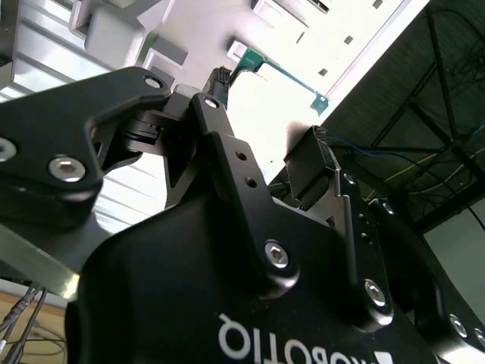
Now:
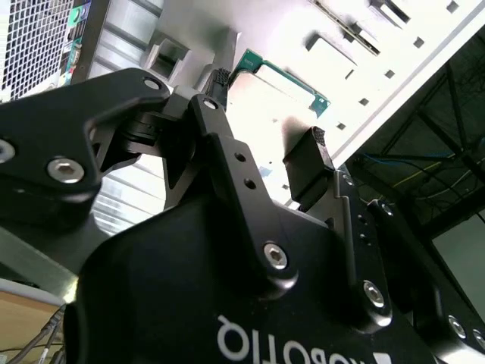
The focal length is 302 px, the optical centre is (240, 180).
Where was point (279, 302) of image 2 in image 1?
on the gripper
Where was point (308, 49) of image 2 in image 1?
[252, 7]
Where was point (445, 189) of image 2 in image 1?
[438, 183]
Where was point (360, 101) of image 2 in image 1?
[318, 71]
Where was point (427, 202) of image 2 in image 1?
[420, 197]
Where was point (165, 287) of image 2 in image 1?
on the gripper
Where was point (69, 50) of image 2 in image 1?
out of view
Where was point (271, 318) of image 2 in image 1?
on the gripper
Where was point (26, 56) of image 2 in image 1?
out of view
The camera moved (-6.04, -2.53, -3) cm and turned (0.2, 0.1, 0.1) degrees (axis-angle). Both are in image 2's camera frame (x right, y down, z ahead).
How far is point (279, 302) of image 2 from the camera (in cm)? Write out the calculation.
Same point in image 1: it moves with the camera, so can't triangulate
Depth by eye ≈ 6.9 cm
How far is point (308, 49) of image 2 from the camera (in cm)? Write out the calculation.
Same point in image 1: (252, 7)
Lens distortion: small
Corrected for the turn = (252, 7) rotated by (-0.2, -0.1, -0.1) degrees = (251, 8)
Shift in x = 251 - 308 = -57 px
Pixels from centre = 251 - 240 = 11 px
Depth = (focal length × move right - pixels from centre × move ahead) / shift = (302 × (-6.04) - 11 × (-3)) / (-57) = (-1824.08 - (-33)) / (-57) = -1791.08 / (-57) = 31.4 cm
